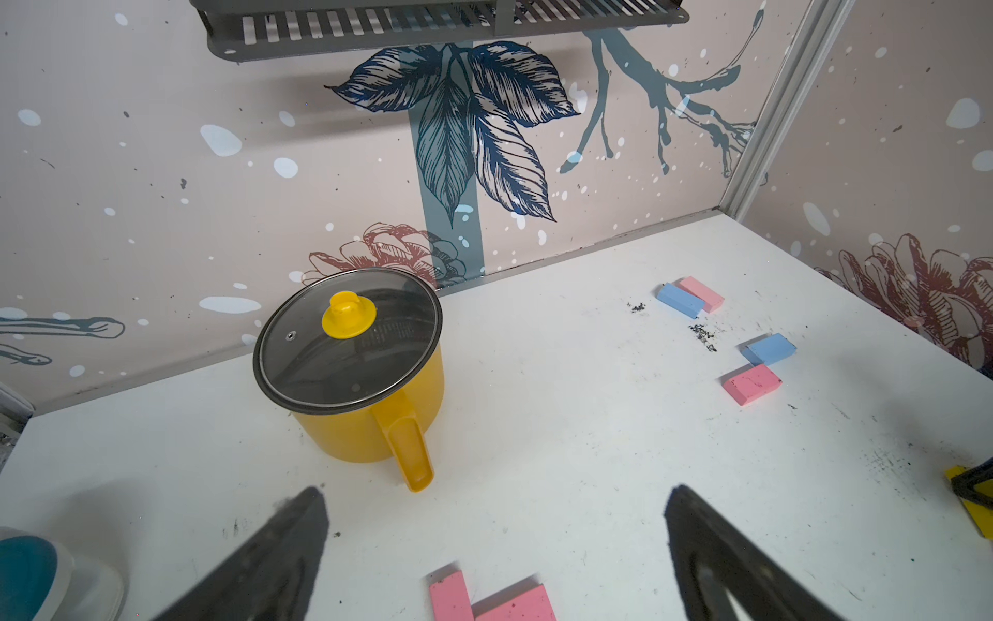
What left/right and up/down correction puts the red block at pixel (450, 593) dead ahead of the jaws? Use millimeters. Return JSON. Use signs: + is right and down.
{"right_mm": -36, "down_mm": 239}

For the next grasp on the yellow pot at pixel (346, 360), shift left or shift right? Return JSON.
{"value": "left"}

Teleop check — nudging the hand 50 millimeters forward, would it still be short of the red block at pixel (450, 593)? Return JSON.
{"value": true}

what depth is the yellow pot at
Use millimeters. Return JSON.
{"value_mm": 304}

